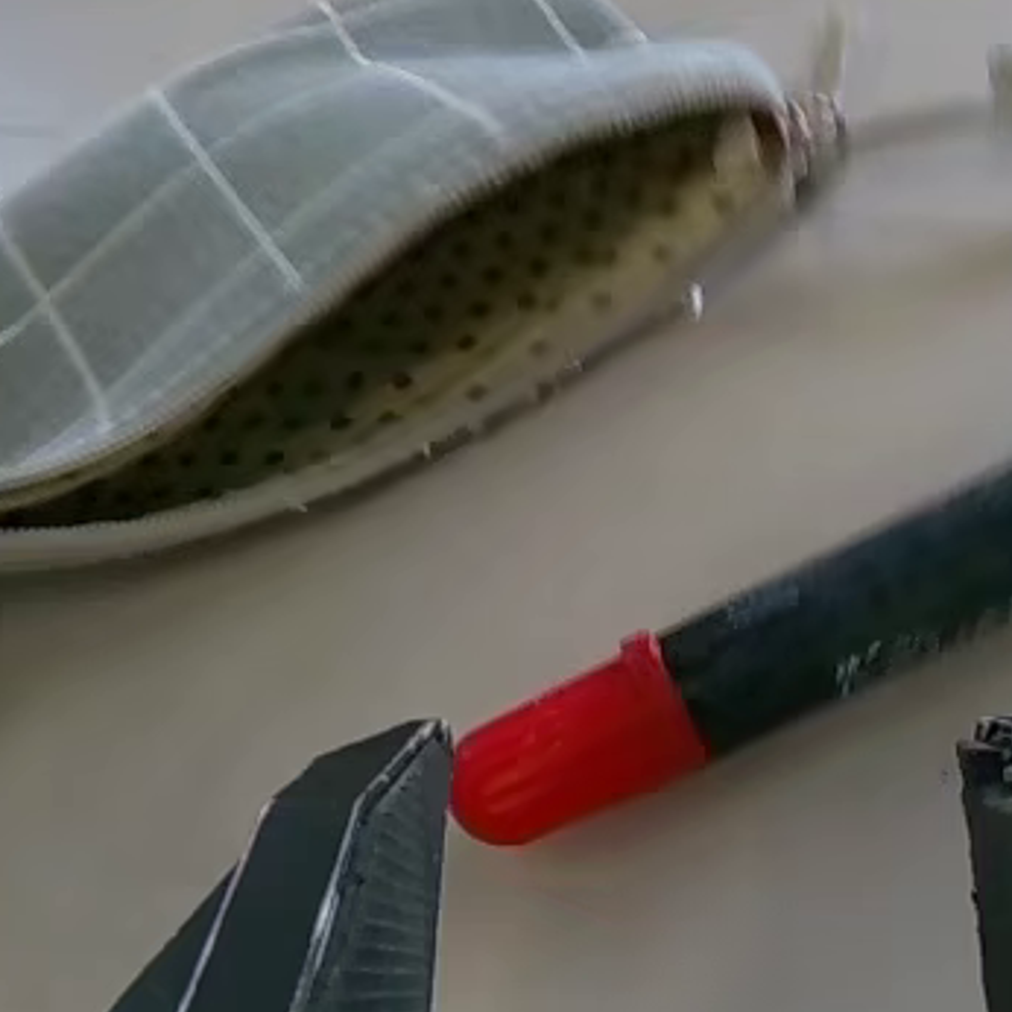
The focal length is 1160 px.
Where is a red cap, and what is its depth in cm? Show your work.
Position in the image: (606, 738)
Edges: (540, 698), (595, 808)
Size in the image = √((595 - 540)² + (808 - 698)²) = 123 px
Real size ≈ 1.5 cm
Distance = focal length × real size / size in the image = 1160 × 1.5 / 123 = 14.1 cm
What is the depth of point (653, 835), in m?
0.14
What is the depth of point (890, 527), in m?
0.15
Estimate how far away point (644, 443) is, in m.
0.19
